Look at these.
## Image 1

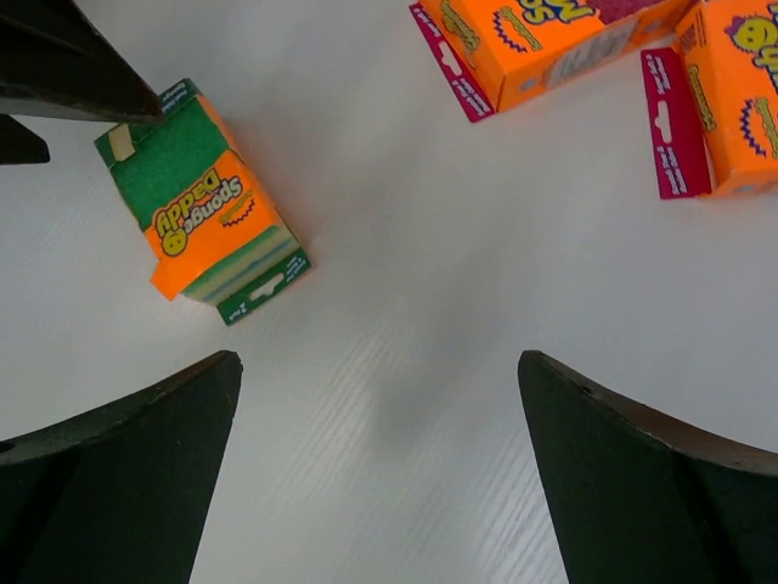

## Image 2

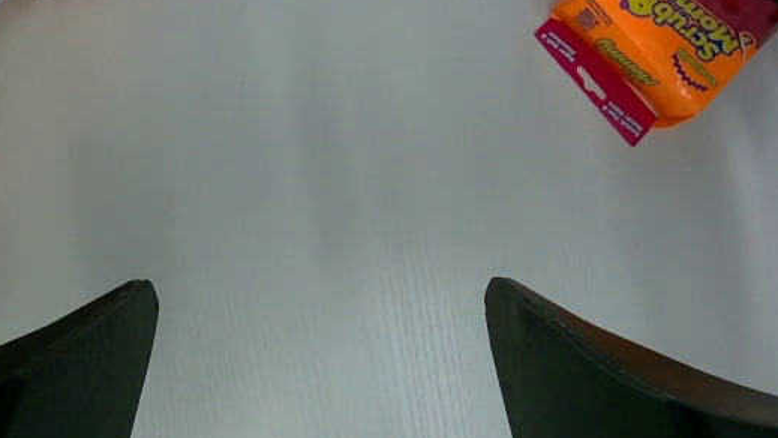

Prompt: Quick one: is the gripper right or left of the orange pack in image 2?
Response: left

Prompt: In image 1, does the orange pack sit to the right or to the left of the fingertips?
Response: right

